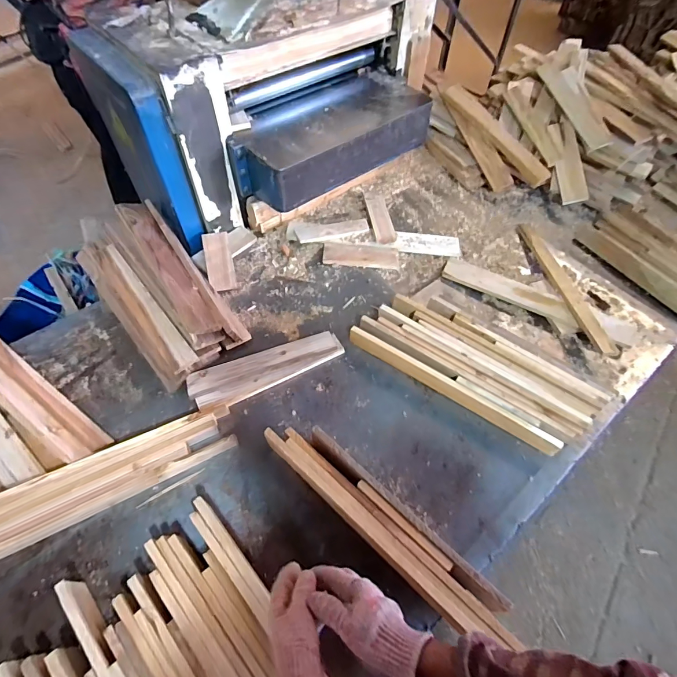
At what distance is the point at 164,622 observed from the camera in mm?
588

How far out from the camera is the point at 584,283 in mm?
1049

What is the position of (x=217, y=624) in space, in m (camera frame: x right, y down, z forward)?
(-0.181, 0.429, 0.588)

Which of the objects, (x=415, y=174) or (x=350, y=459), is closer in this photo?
(x=350, y=459)

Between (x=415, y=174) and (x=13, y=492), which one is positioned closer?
(x=13, y=492)

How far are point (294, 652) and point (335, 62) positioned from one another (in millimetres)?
1261

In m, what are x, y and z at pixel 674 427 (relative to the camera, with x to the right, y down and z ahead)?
(1.212, 0.322, 1.416)

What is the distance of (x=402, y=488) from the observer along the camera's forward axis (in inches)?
30.15

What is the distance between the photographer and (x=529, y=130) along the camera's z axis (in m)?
1.232

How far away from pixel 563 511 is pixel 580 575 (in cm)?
18.4

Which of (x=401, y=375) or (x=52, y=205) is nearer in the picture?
(x=401, y=375)

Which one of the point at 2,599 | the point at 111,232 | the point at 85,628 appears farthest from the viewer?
the point at 111,232

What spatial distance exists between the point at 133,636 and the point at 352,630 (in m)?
0.365

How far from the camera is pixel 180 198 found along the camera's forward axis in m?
0.962

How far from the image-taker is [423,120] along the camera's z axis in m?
1.075

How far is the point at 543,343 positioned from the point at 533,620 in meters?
0.848

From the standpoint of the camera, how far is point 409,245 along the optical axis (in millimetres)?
1104

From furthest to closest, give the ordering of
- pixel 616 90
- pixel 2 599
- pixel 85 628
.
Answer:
pixel 616 90 → pixel 2 599 → pixel 85 628

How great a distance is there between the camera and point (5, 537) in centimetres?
67.2

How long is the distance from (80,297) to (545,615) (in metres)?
1.783

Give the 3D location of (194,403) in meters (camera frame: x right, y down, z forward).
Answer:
(-0.302, 0.136, 0.825)

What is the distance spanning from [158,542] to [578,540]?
1274 mm

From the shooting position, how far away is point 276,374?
0.872 metres
